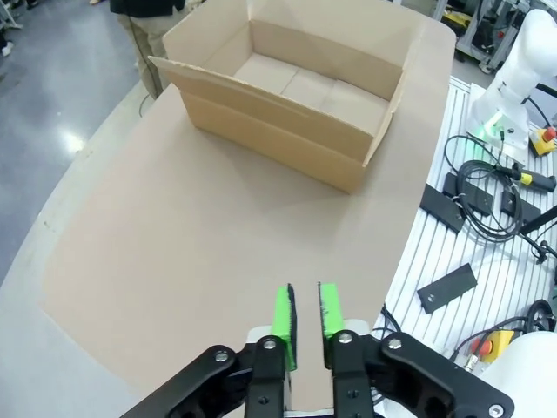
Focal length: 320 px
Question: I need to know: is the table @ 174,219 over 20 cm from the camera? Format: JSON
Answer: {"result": true}

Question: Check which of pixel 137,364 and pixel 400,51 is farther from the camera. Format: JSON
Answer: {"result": "pixel 400,51"}

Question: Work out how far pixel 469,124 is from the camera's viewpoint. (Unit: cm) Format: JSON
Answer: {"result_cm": 79.0}

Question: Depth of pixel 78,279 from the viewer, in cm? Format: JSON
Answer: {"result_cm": 50.1}

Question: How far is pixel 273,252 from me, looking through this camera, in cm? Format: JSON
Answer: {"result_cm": 51.8}

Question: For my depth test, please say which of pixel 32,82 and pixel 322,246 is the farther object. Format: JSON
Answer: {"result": "pixel 32,82"}

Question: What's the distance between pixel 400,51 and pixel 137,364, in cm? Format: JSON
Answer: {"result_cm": 73.5}

